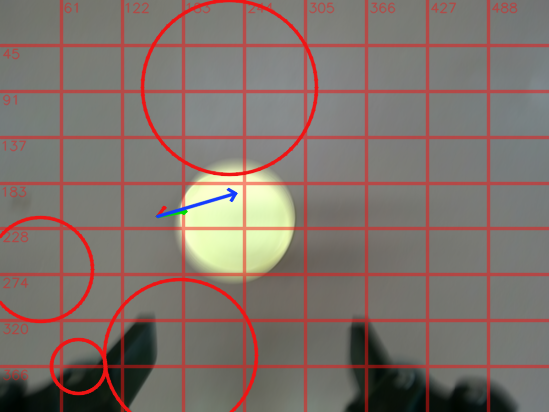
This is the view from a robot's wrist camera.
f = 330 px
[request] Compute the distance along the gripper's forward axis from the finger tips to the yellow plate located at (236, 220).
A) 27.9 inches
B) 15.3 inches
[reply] B) 15.3 inches
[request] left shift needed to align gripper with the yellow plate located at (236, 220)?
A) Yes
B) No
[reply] A) Yes
